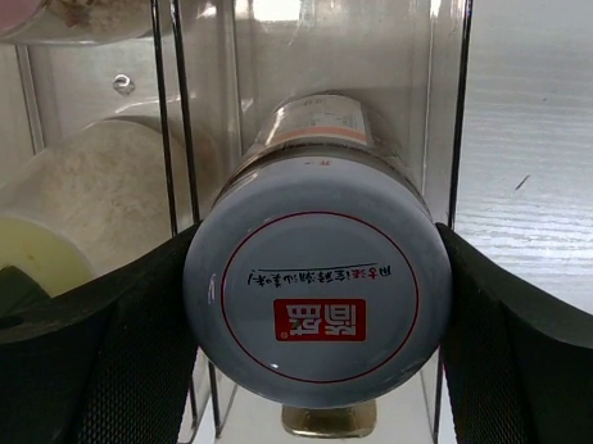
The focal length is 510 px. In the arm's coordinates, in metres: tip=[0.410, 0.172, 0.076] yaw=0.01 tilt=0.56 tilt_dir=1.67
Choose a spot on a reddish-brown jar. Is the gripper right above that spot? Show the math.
Reddish-brown jar: at (316, 307)
Spot straight below the gripper: (321, 233)
Error right in the picture ≈ 0.003 m
Error up in the picture ≈ 0.002 m
Picture right, in the arm's axes = (cos(yaw), sin(yaw)) = (cos(0.01), sin(0.01)) = (1.000, 0.010)
Picture up, in the arm's axes = (-sin(yaw), cos(yaw)) = (-0.010, 1.000)
Move = error right * picture right + error up * picture up = 0.003 * (1.000, 0.010) + 0.002 * (-0.010, 1.000) = (0.003, 0.002) m
Target = tip + move = (0.410, 0.172) + (0.003, 0.002) = (0.413, 0.174) m
Distance to move = sqrt(0.003^2 + 0.002^2) = 0.004 m
Lined up (within 0.02 m)? 0.004 < 0.02, so yes
